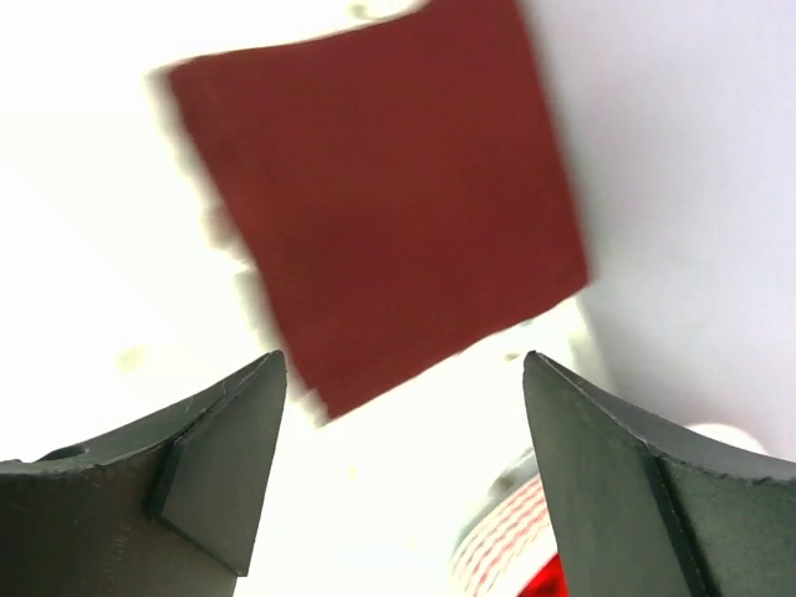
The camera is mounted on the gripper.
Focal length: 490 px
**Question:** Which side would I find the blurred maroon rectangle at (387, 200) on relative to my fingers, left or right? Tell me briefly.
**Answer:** Confirmed: left.

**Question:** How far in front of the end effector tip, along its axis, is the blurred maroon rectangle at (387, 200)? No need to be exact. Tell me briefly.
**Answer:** Roughly 164 mm.

